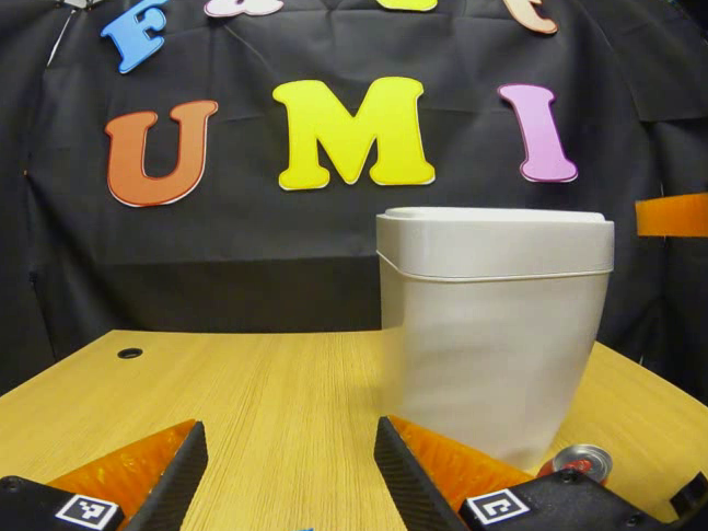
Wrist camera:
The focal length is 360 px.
Input: What's the camera's distance to the wooden desktop near x=276, y=394? Give it in m. Return JSON.
Output: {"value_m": 0.454}
Input: Of the two, the white garbage bin near x=492, y=339 and point x=114, y=491, which one is farther back? Return JSON.
Output: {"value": "white garbage bin near x=492, y=339"}
Input: Point x=561, y=219 — depth? Give it in m. Return JSON.
Output: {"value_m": 0.214}
Input: Using depth, how far is the white garbage bin near x=492, y=339 from point x=143, y=360? Give it in m. Return JSON.
Output: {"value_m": 0.570}
Input: Distance of point x=396, y=133 from the lens? Give it in m. Return JSON.
Output: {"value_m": 0.719}
